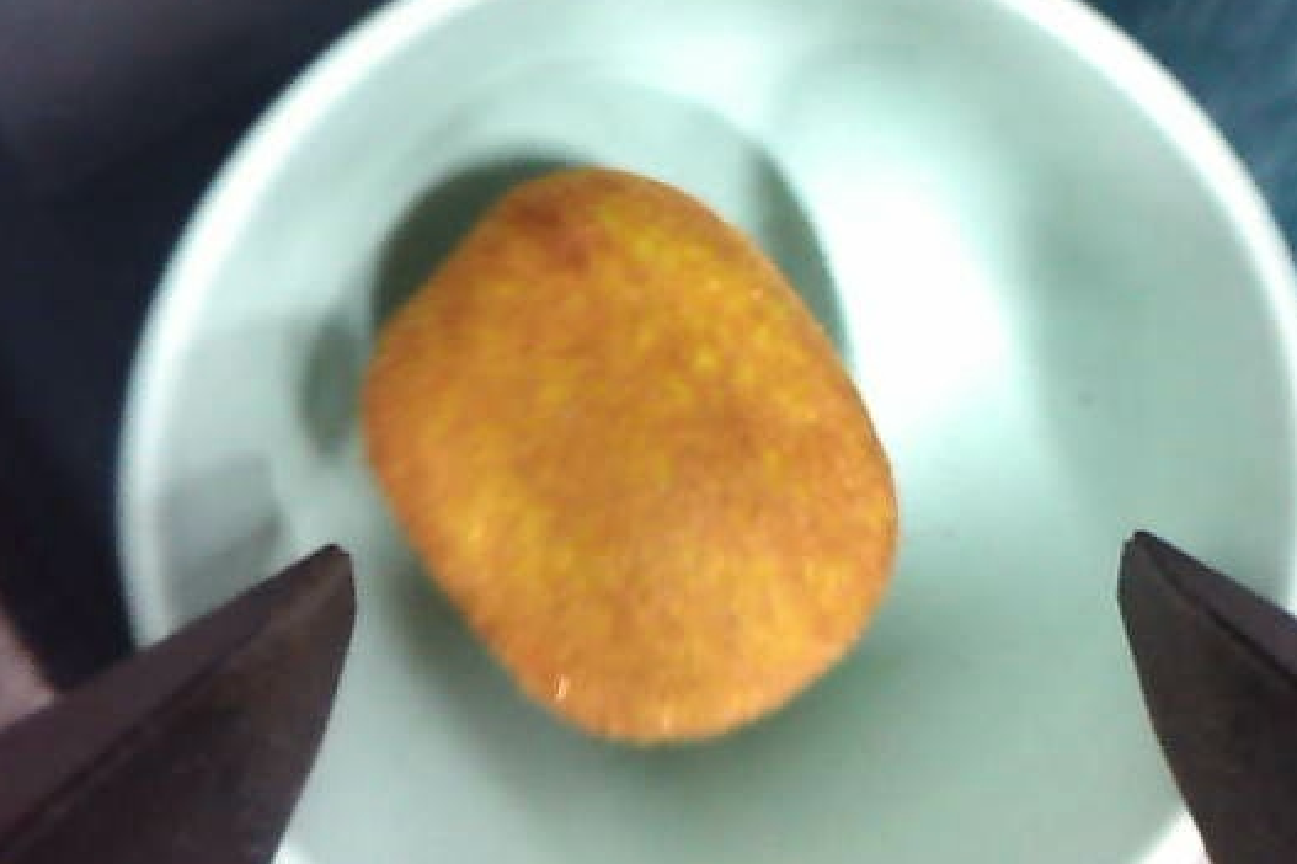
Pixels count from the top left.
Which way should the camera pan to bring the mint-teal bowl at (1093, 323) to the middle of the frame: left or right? Right.
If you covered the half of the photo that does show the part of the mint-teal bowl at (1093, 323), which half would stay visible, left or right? Left.
